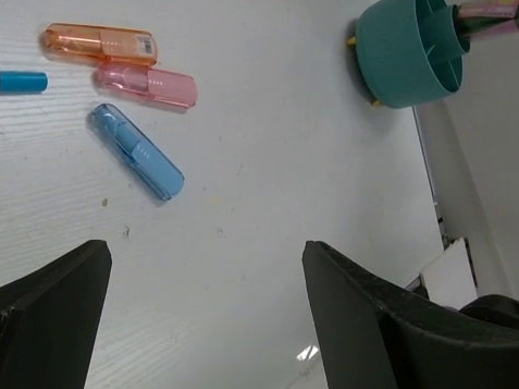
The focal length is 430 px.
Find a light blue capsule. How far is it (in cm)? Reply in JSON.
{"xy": [134, 149], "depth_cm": 30.5}
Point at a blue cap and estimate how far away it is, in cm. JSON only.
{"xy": [23, 83], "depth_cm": 26.1}
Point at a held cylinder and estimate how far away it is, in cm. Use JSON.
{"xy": [507, 10], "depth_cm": 46.4}
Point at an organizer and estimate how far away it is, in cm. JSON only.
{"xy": [404, 45], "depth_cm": 49.9}
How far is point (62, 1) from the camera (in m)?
0.294
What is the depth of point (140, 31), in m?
0.324
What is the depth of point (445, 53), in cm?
52.6
